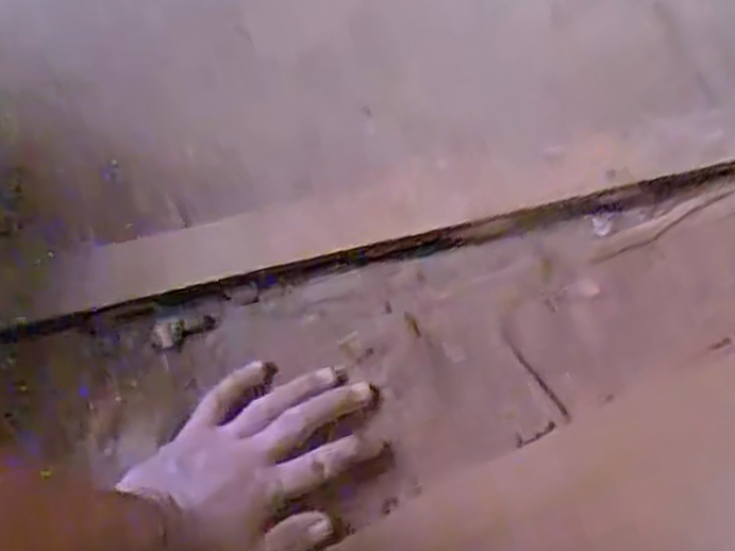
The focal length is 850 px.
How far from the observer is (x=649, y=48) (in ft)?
2.064

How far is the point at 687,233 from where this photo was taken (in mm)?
600

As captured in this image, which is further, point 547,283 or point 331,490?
point 547,283

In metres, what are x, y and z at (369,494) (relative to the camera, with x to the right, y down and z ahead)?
(0.002, 0.136, 0.534)

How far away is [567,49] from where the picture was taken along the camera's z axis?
0.598m

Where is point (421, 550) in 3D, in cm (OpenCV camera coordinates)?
(3.5, 17.4, 54.3)

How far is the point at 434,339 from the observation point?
0.592 m

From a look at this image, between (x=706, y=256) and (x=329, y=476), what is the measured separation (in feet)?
0.995

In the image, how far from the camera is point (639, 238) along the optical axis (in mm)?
605

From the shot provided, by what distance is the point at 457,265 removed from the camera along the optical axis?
1.981 ft

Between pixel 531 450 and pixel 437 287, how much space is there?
0.128m

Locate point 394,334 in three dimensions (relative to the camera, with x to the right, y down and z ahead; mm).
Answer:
(19, 41, 590)

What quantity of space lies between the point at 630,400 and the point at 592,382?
27mm

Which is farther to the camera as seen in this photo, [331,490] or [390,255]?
[390,255]

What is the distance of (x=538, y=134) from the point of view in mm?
602

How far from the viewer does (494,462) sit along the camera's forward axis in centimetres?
55.7

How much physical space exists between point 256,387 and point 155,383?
6.8cm

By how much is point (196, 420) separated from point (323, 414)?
8.4cm

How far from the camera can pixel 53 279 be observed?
2.277 ft

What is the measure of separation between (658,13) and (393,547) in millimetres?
426
